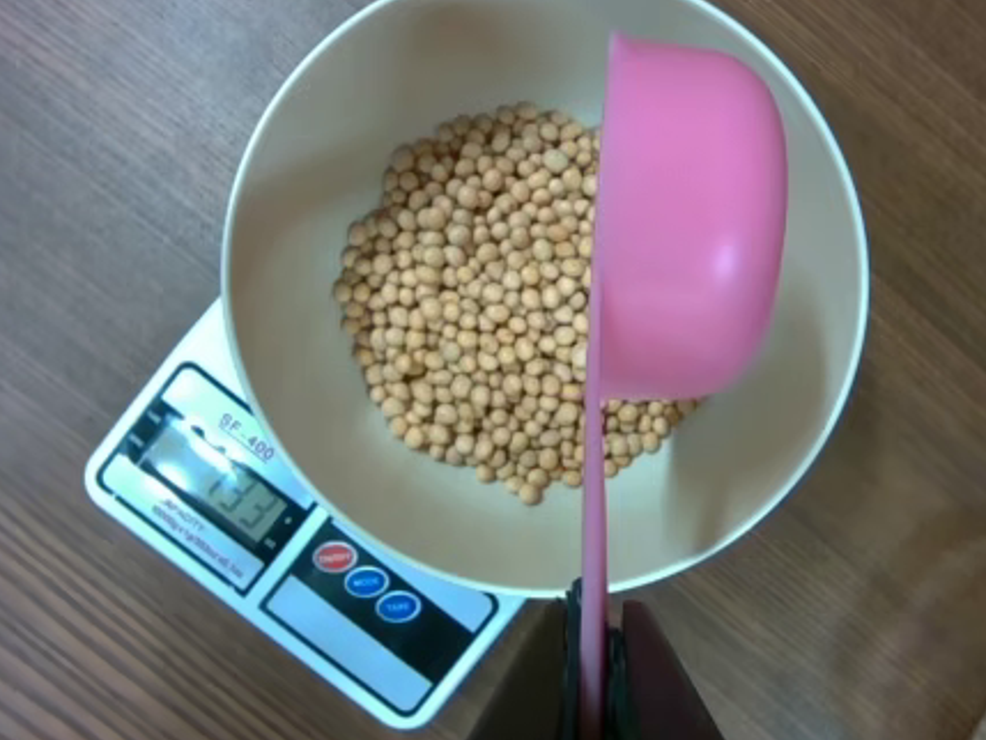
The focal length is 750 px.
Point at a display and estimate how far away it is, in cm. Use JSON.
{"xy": [182, 458], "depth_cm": 26.1}
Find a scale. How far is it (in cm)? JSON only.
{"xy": [391, 630], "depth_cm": 26.4}
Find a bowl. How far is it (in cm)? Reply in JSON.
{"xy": [479, 40], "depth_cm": 22.0}
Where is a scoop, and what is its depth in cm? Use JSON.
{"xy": [725, 217], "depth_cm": 11.6}
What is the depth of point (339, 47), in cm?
19.3
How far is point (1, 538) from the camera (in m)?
0.270
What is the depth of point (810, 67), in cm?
31.4
